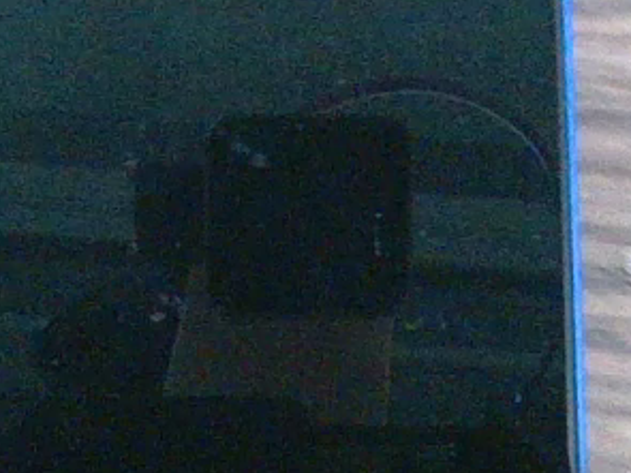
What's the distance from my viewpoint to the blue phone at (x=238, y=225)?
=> Approx. 8.8 centimetres
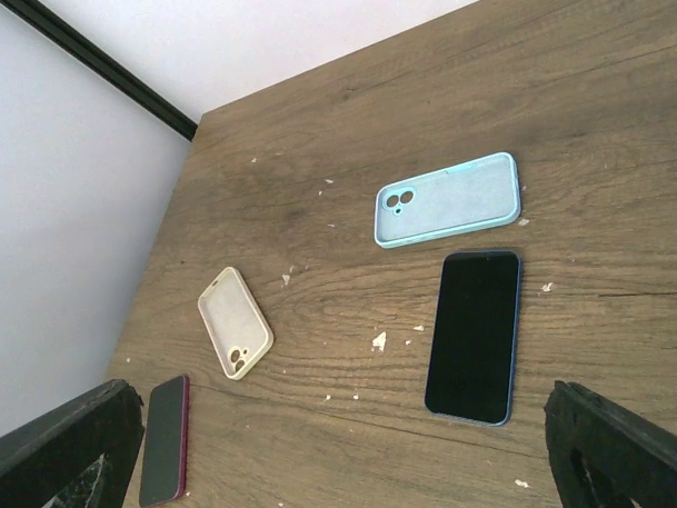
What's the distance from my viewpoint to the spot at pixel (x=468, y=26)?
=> Approx. 54.2 centimetres
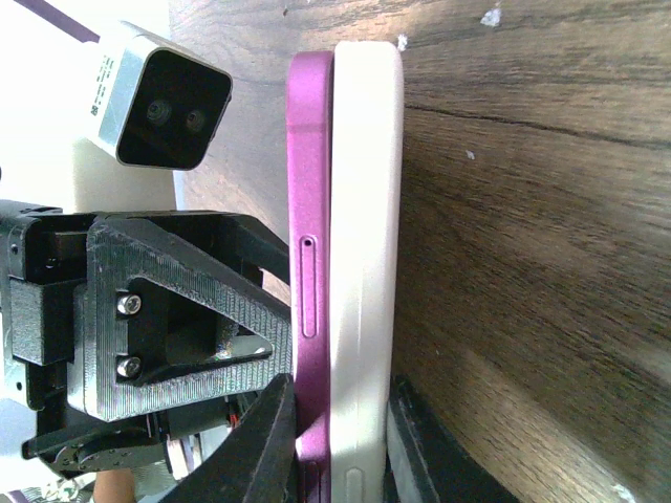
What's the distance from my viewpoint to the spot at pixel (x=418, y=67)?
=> Approx. 11.3 centimetres
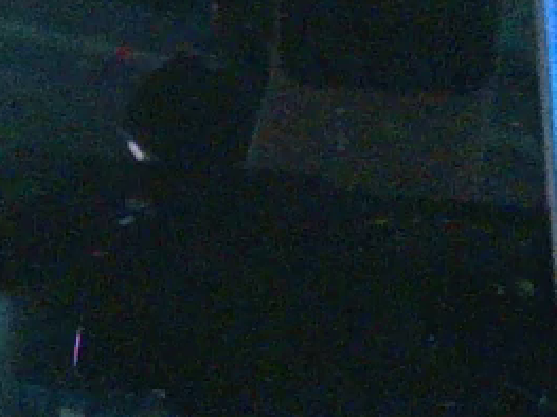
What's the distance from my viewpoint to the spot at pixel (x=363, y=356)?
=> Approx. 9.6 centimetres
